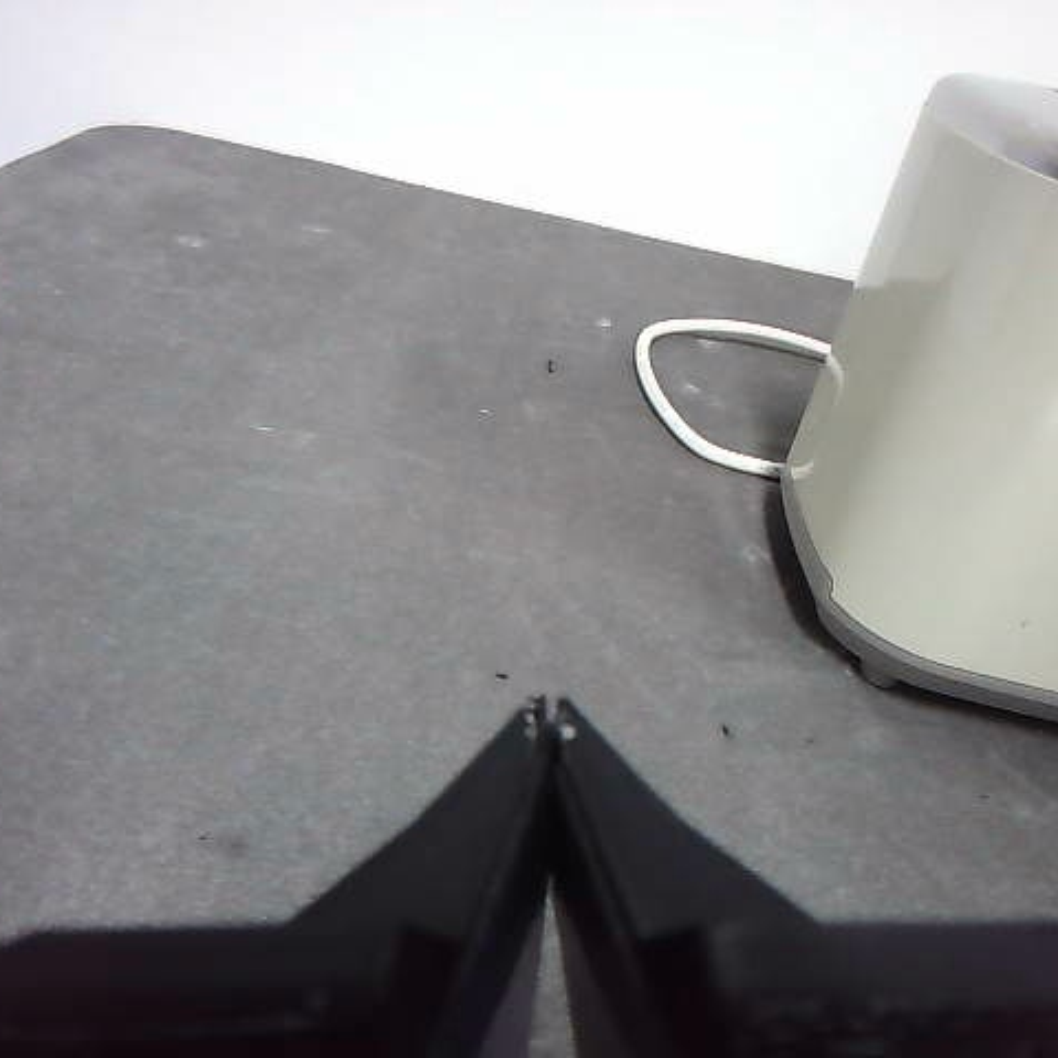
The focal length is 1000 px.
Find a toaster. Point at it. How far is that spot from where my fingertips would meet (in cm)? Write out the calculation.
Where the fingertips would meet: at (547, 732), depth: about 13.3 cm
Toaster: at (1039, 441), depth: about 28.4 cm
Forward = object depth - fingertip depth = 28.4 - 13.3 = 15.1 cm
Right of the fingertips: about 13.9 cm
Down from the fingertips: about -5.2 cm
Total distance = sqrt(forward^2 + right^2 + down^2) = sqrt(15.1^2 + 13.9^2 + (-5.2)^2) = 21.2 cm
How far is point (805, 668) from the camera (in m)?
0.348
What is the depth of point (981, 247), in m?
0.281
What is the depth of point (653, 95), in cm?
70.5
